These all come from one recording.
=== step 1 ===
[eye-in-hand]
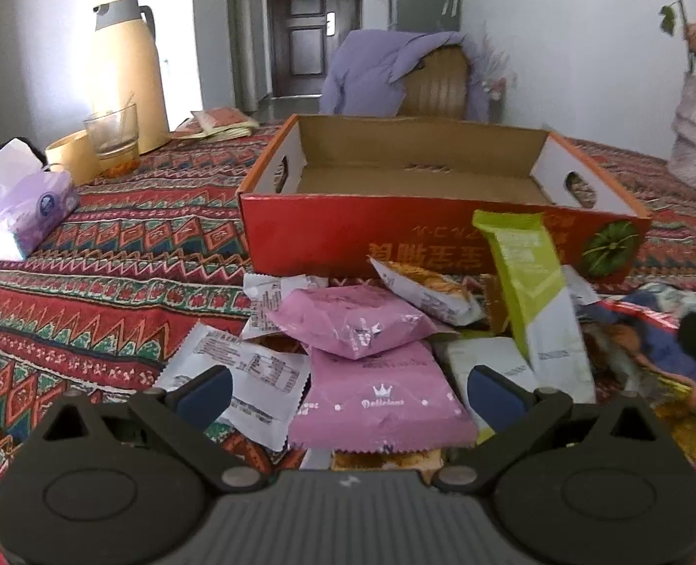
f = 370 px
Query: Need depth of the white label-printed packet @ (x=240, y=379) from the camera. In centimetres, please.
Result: 19.4 centimeters.
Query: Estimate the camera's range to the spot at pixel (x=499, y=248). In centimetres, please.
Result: 20.8 centimeters.
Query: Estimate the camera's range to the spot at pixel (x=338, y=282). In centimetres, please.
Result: 27.3 centimeters.
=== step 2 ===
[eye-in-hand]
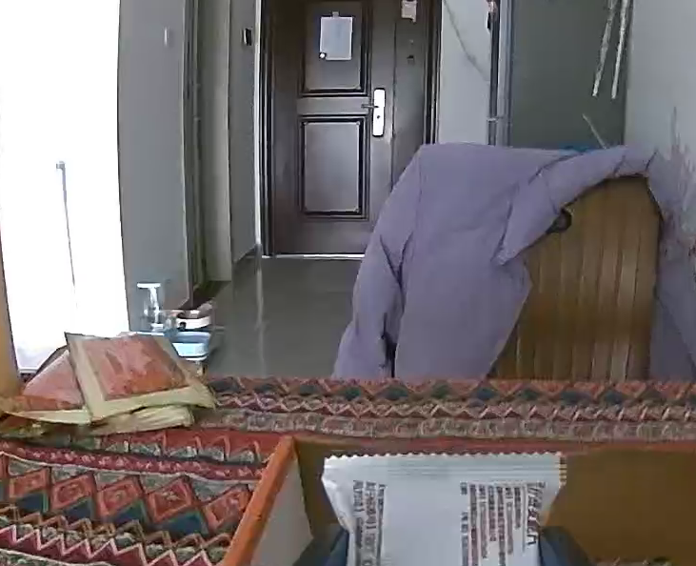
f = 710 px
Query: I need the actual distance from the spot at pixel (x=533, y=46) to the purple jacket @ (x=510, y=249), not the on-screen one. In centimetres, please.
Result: 203.3 centimeters.
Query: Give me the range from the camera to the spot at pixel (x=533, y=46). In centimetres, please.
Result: 280.8 centimeters.
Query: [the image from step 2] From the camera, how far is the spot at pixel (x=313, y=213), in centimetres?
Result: 474.2 centimeters.
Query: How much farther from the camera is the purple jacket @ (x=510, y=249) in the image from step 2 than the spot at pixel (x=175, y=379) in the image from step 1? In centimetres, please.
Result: 89.1 centimeters.
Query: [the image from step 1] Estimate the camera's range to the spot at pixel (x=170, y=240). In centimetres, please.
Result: 32.3 centimeters.
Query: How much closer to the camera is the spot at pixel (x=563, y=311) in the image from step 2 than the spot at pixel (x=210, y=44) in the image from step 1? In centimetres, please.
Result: 124.2 centimeters.
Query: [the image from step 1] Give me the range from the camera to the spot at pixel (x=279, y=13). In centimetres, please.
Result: 363.0 centimeters.
